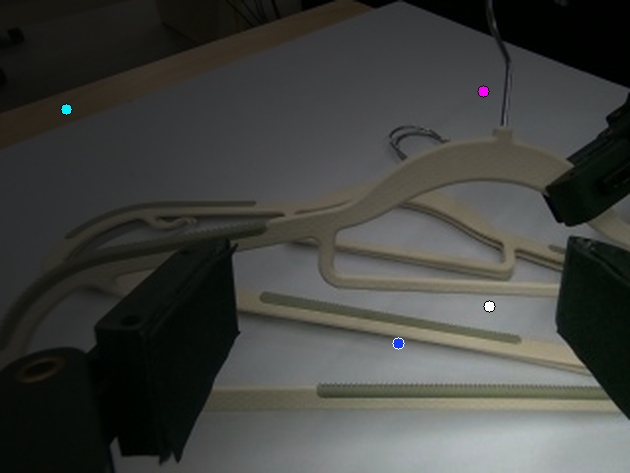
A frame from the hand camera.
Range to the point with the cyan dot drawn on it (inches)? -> It's roughly 17 in from the lens.
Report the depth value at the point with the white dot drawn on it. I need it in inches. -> It's about 10 in away.
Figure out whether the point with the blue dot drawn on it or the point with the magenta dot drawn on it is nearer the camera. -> The point with the blue dot drawn on it is in front.
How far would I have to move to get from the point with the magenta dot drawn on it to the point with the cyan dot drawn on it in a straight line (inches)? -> They're about 16 in apart.
